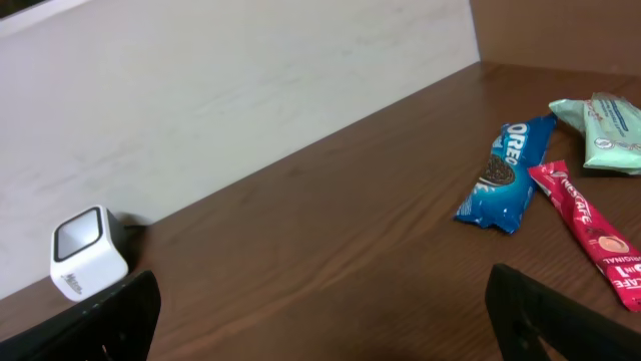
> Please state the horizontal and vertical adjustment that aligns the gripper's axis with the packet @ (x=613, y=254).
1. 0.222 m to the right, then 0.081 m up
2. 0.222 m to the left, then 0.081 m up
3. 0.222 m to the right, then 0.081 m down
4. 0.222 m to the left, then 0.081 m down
3. 0.222 m to the right, then 0.081 m down
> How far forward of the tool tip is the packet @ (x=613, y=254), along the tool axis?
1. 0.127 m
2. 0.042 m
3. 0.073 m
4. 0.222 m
1. 0.127 m
